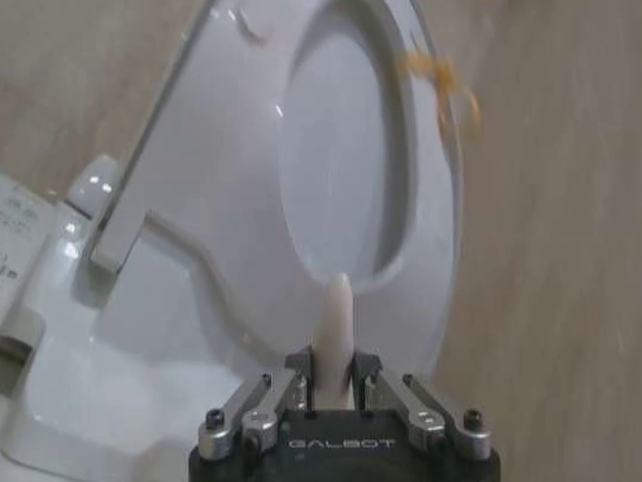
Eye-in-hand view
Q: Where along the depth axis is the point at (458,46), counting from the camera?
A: It's roughly 102.3 centimeters from the lens.
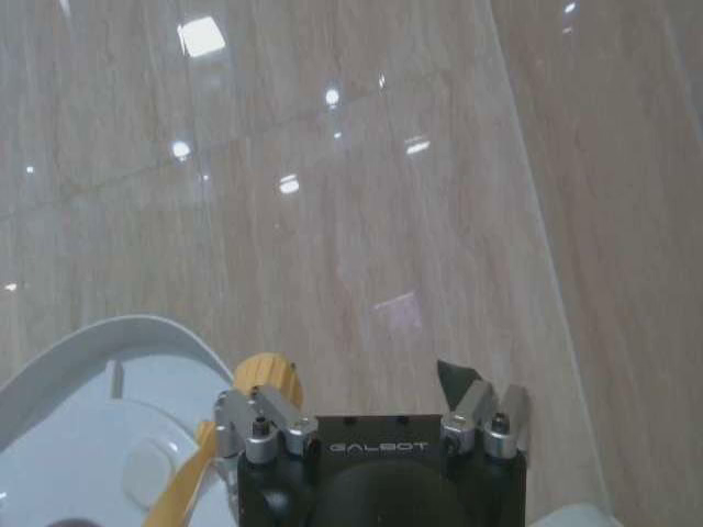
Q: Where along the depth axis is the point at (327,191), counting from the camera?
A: It's roughly 61.4 centimeters from the lens.
